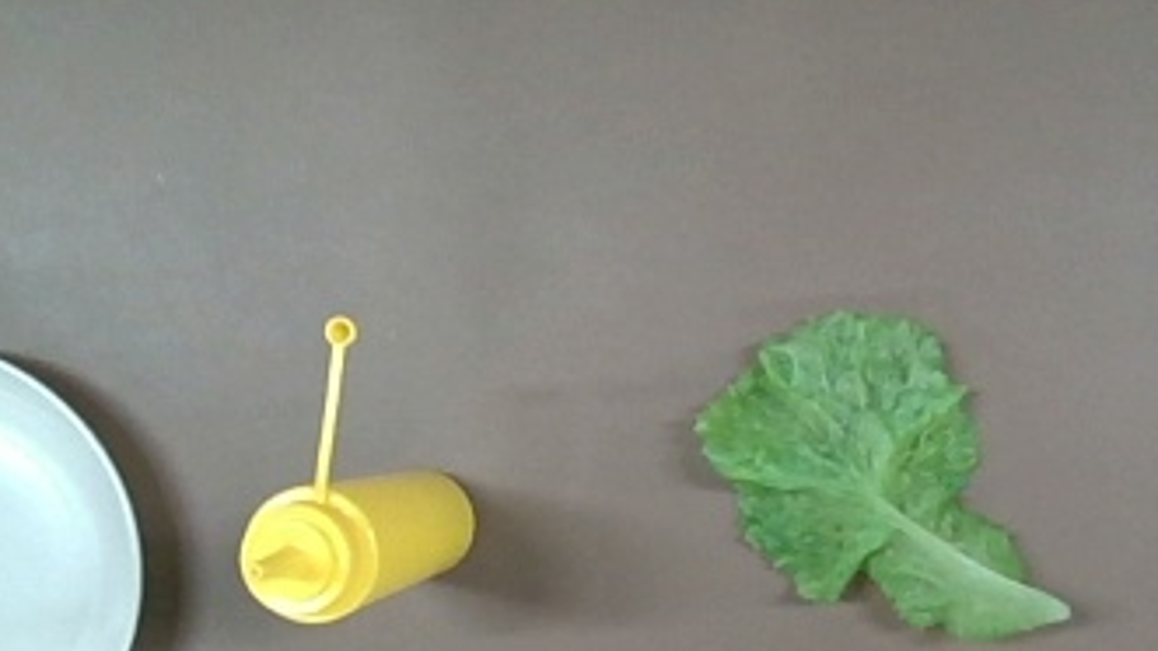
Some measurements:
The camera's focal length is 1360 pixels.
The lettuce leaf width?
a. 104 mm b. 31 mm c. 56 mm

a

